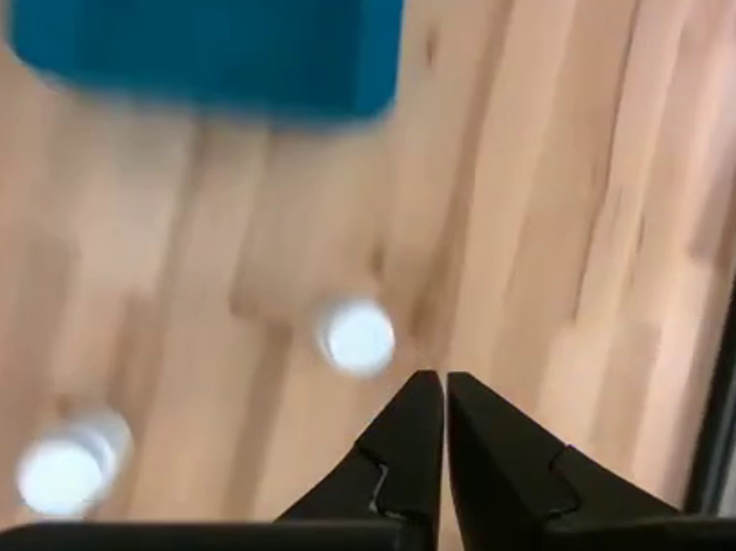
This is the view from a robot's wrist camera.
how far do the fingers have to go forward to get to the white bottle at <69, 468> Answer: About 13.5 centimeters
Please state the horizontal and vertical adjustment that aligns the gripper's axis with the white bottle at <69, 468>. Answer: Left by 16.6 centimeters, down by 11.3 centimeters
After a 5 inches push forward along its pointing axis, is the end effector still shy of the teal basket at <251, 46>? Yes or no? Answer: Yes
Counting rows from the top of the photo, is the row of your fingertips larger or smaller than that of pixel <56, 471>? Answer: Smaller
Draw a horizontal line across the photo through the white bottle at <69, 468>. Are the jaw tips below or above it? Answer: Above
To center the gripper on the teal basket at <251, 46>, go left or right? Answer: Left
